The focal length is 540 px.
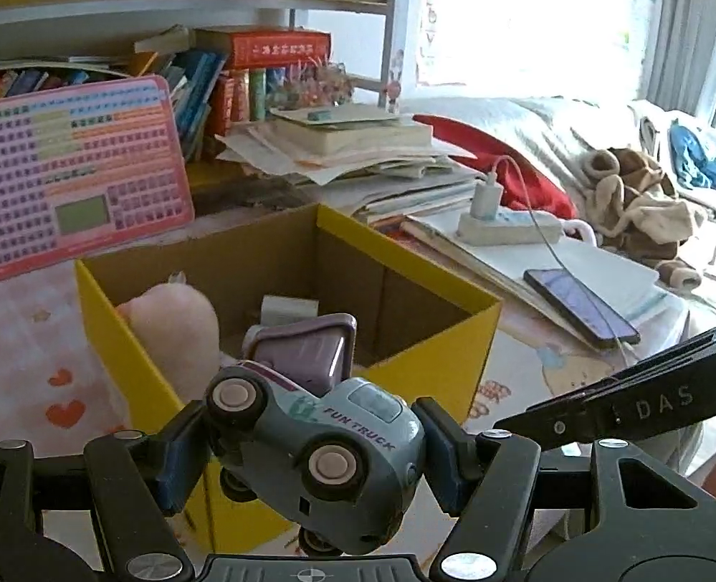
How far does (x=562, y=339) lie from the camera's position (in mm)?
573

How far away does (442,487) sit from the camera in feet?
0.365

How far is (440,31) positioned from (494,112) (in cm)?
28.5

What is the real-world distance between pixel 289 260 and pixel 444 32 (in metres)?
1.210

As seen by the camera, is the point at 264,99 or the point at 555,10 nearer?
the point at 264,99

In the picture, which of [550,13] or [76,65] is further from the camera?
[550,13]

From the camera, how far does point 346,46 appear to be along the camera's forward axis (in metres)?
1.135

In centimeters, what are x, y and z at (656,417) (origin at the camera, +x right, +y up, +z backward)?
(9.5, -4.0, -14.8)

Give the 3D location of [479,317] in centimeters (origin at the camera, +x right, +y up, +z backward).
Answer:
(8.4, -1.9, -36.3)

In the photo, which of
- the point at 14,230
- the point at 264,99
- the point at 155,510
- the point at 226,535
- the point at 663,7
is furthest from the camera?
the point at 663,7

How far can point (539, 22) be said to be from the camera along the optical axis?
1748 mm

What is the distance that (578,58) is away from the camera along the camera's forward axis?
6.850 feet

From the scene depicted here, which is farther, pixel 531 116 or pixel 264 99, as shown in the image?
pixel 531 116

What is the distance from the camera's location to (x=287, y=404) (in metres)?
0.116

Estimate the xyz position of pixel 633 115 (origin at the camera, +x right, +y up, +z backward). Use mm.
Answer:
(1424, 882, -2377)

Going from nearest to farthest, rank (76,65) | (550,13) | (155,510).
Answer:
(155,510) → (76,65) → (550,13)

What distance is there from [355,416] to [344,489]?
0.058ft

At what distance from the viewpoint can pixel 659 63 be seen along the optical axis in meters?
2.979

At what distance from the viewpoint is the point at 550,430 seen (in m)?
0.195

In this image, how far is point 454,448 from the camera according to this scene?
0.109m

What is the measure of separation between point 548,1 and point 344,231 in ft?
5.891

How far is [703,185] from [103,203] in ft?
9.532

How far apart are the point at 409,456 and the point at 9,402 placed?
41.2 centimetres
